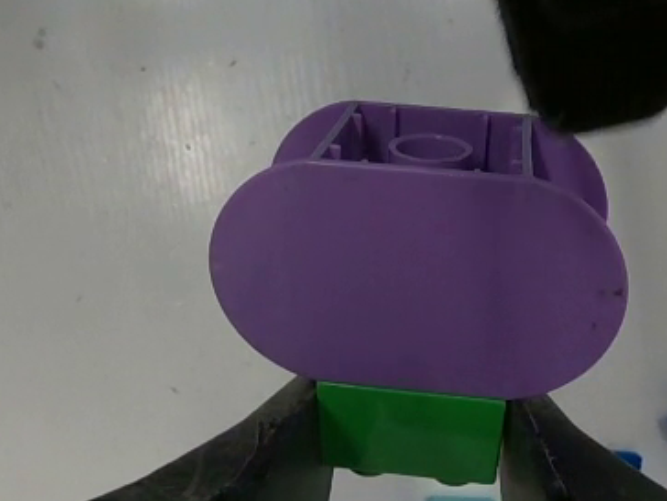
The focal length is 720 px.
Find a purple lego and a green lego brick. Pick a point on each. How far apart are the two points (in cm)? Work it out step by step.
Purple lego: pixel (420, 248), depth ≈ 10.5 cm
Green lego brick: pixel (376, 430), depth ≈ 12.7 cm
Offset across the image ≈ 3.2 cm
Depth offset = 12.7 - 10.5 = 2.2 cm
Distance = √(offset across the image² + depth offset²) = √(3.2² + 2.2²) = 3.9 cm
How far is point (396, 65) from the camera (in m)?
0.323
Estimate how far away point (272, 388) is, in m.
0.331
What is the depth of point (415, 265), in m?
0.106
